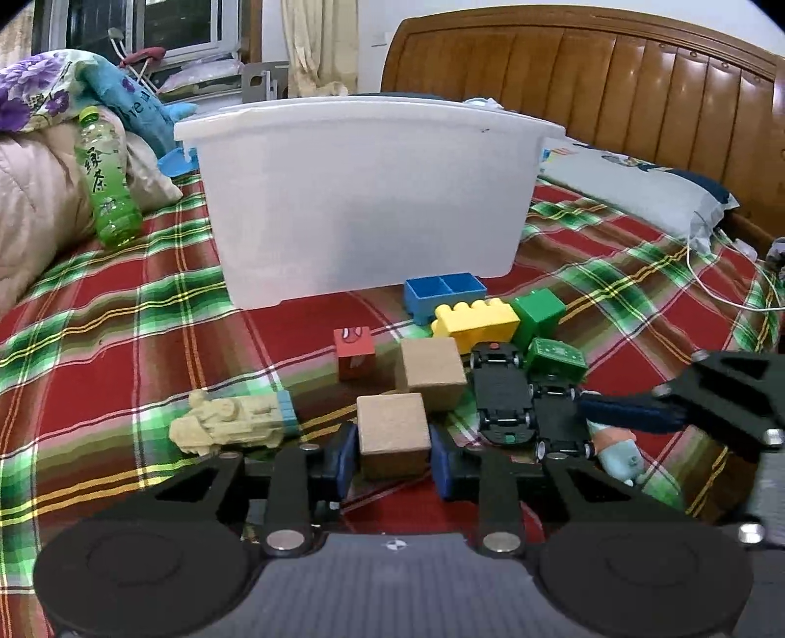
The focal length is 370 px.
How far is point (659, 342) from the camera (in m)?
0.245
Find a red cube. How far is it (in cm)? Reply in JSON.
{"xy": [354, 346], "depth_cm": 19.0}
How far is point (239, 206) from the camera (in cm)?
19.6
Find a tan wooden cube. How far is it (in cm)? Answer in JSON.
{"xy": [393, 435], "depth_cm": 13.3}
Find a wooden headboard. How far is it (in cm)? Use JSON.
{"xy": [589, 74], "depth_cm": 69.4}
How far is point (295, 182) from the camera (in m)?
0.196
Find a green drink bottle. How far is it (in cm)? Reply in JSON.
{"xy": [106, 182], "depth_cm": 30.8}
